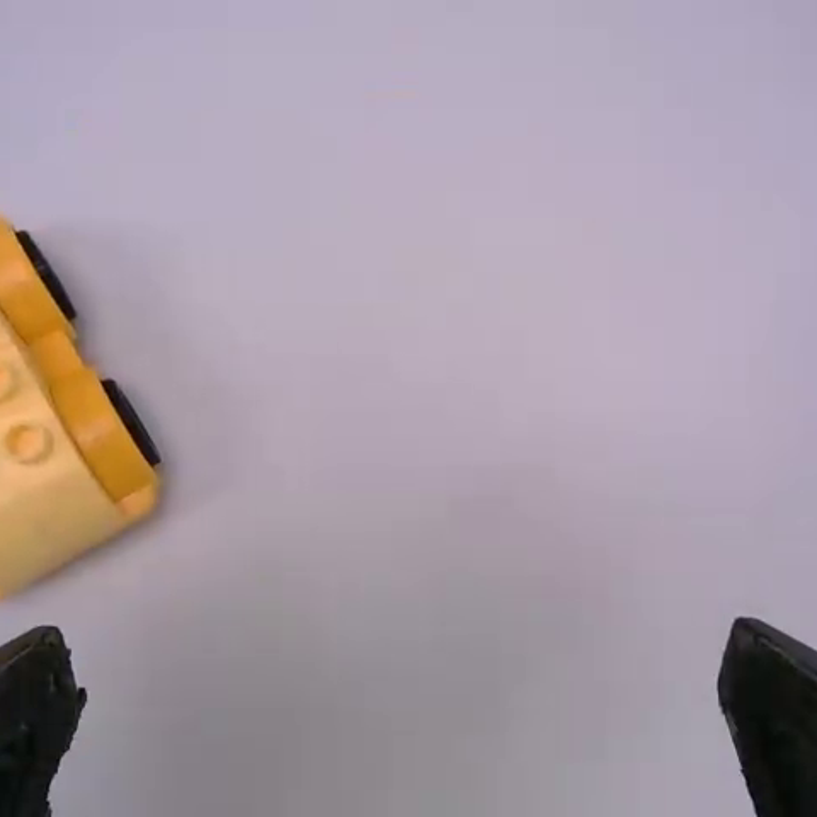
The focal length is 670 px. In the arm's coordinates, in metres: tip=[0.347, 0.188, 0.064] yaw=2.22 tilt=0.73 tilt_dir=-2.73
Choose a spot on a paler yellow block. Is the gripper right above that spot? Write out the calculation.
Paler yellow block: pixel (22, 460)
Spot straight below the gripper: (325, 624)
Gap right in the image ≈ -0.073 m
Gap up in the image ≈ 0.038 m
Image right, in the arm's axes = (cos(yaw), sin(yaw)) = (cos(2.22), sin(2.22)) = (-0.605, 0.797)
Image up, in the arm's axes = (-sin(yaw), cos(yaw)) = (-0.797, -0.605)
Move = gap right × image right + gap up × image up = -0.073 × (-0.605, 0.797) + 0.038 × (-0.797, -0.605) = (0.014, -0.081) m
New position = tip + move = (0.347, 0.188) + (0.014, -0.081) = (0.361, 0.107) m
Length of the move = √(0.014² + (-0.081)²) = 0.082 m
Lined up (within 0.02 m)? 0.082 ≥ 0.02, so no
